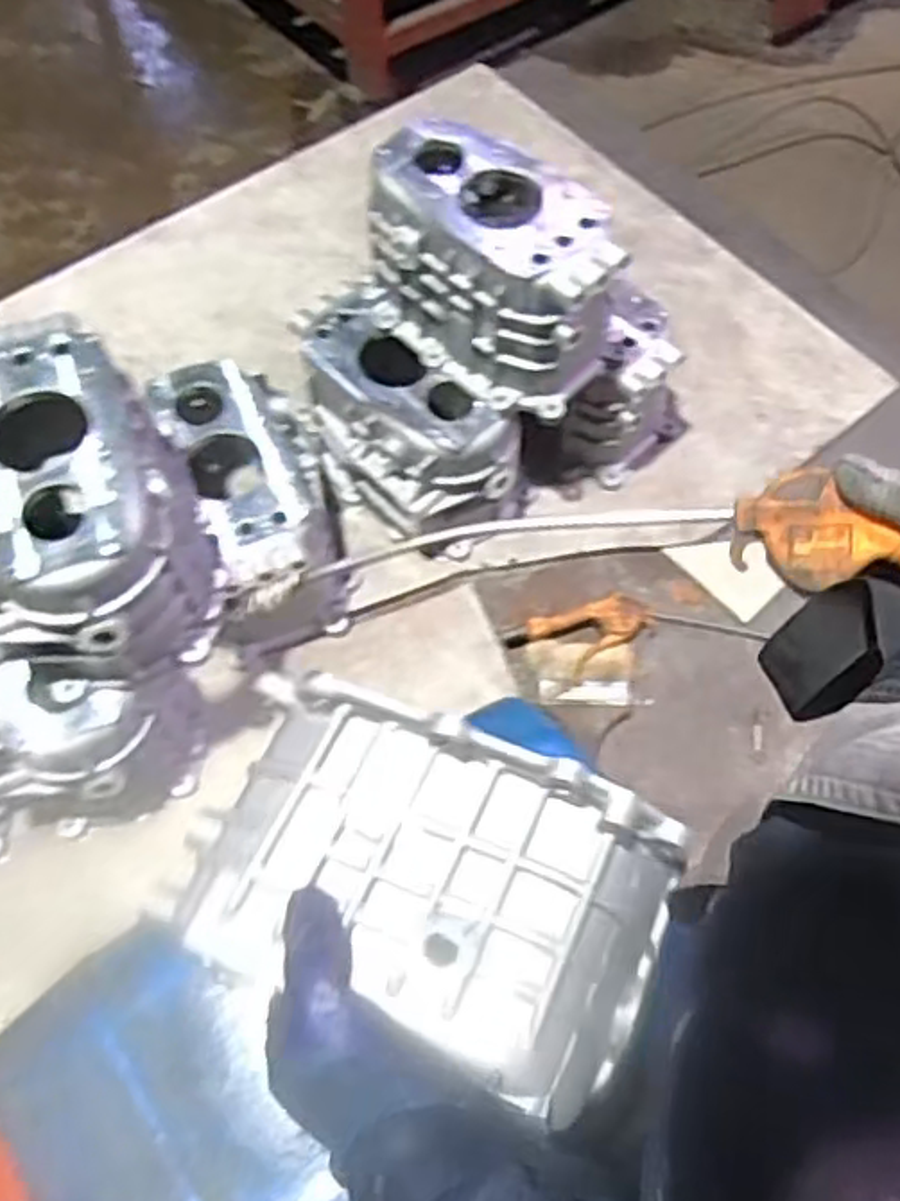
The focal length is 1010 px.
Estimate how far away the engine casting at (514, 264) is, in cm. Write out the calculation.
Opposite edges: (369, 170), (606, 331)
Actual span ~ 27.2 cm
Span in pixels = sqrt((606 - 369)**2 + (331 - 170)**2) = 287 px
Depth = focal length * actual span / span in pixels = 1010 * 27.2 / 287 = 95.7 cm
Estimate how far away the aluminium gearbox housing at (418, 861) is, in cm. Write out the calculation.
Opposite edges: (209, 841), (642, 1000)
Actual span ~ 24.7 cm
Span in pixels = sqrt((642 - 209)**2 + (1000 - 841)**2) = 461 px
Depth = focal length * actual span / span in pixels = 1010 * 24.7 / 461 = 54.1 cm
